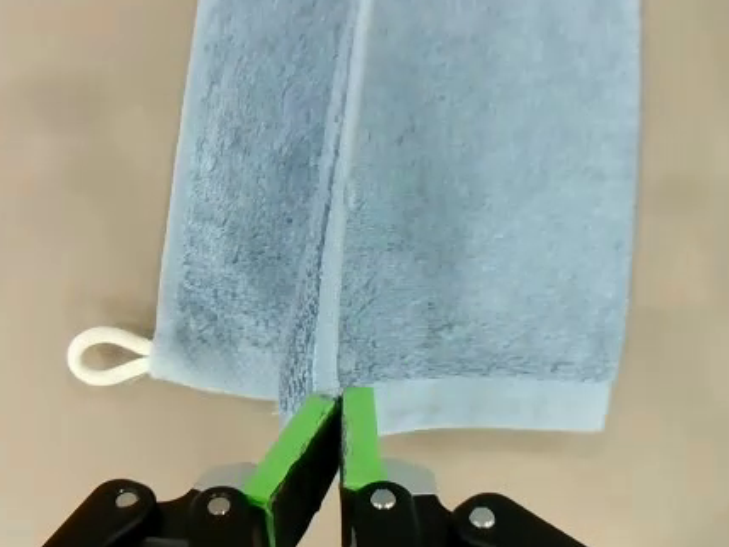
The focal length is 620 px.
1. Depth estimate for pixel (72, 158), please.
8.0 in.
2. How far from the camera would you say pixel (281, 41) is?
8.1 in.
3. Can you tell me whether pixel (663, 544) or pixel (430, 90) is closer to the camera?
Pixel (430, 90).
